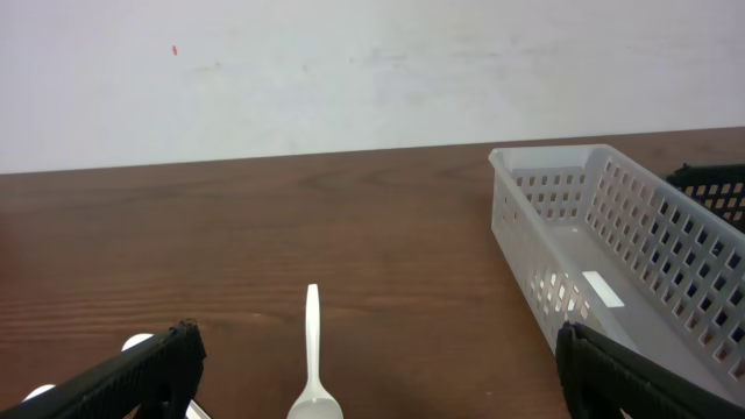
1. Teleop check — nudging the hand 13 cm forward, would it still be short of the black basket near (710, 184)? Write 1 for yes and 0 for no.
1
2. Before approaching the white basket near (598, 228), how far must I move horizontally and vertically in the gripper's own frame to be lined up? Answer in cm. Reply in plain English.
Move the gripper 23 cm to the right and 12 cm down.
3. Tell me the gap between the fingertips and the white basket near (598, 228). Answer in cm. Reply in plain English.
Something like 37 cm.
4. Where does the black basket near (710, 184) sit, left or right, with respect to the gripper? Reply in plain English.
I'd say right.
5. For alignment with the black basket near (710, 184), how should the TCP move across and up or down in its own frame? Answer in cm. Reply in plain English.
To center the black basket near (710, 184) on the tool axis, the gripper moves 30 cm to the right and 6 cm down.
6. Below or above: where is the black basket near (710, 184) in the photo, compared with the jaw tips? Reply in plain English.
The black basket near (710, 184) appears above the jaw tips in the photo.
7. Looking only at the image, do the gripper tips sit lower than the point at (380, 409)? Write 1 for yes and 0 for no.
0.
